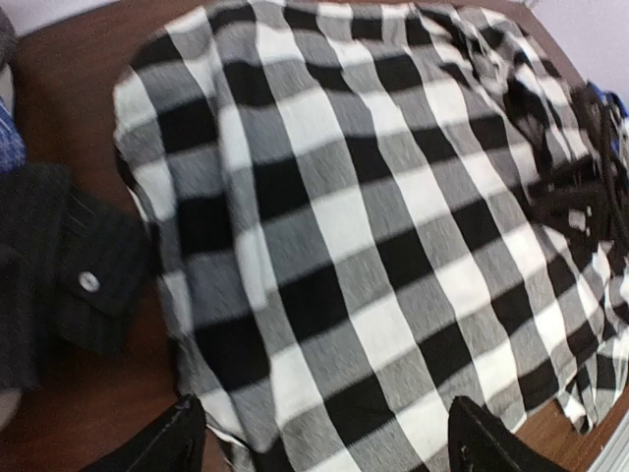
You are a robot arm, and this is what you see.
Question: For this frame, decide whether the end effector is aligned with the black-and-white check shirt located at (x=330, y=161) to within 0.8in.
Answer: No.

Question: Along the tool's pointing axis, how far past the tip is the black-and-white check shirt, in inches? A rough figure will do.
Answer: 7in.

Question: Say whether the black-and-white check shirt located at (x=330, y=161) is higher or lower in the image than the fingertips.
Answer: Higher.

